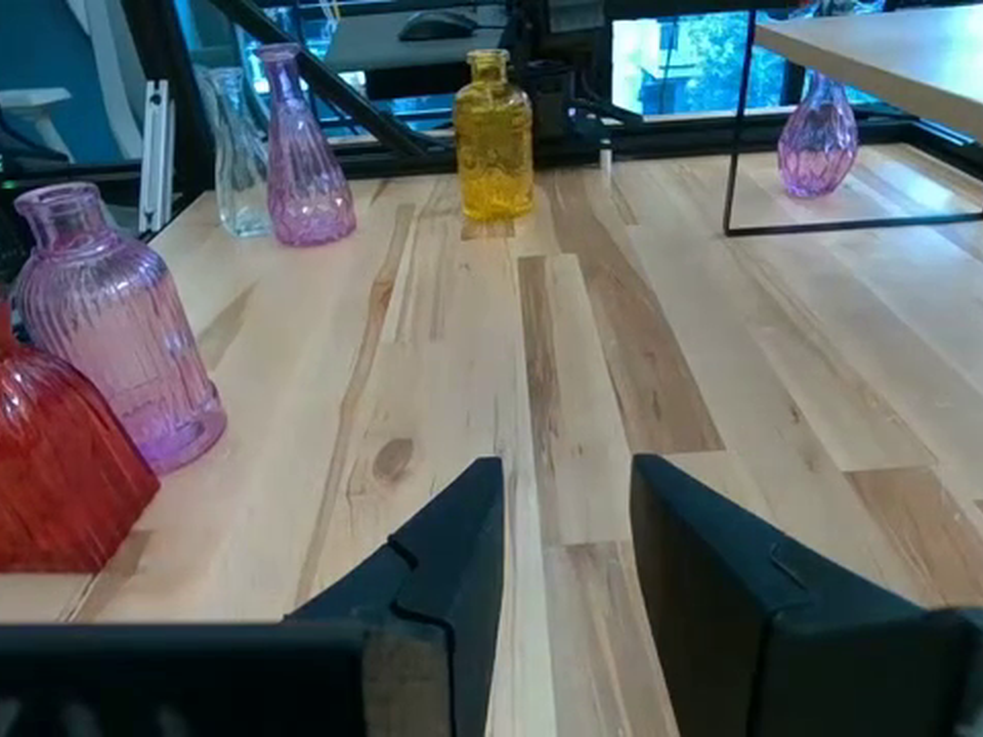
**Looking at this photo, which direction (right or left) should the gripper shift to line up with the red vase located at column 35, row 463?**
left

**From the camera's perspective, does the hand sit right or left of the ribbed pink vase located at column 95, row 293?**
right

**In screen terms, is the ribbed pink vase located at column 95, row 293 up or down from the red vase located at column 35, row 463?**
up

